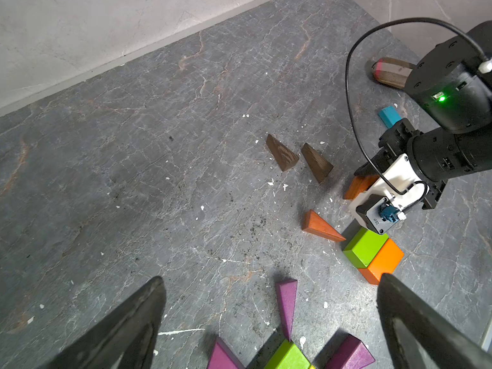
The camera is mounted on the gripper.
Operator question: is the green brick near <365, 245> to the gripper's left in this view?
Answer: No.
Would a 0.1 m advance of the TCP along its approach vector fall short of the green brick near <365, 245>?
Answer: Yes.
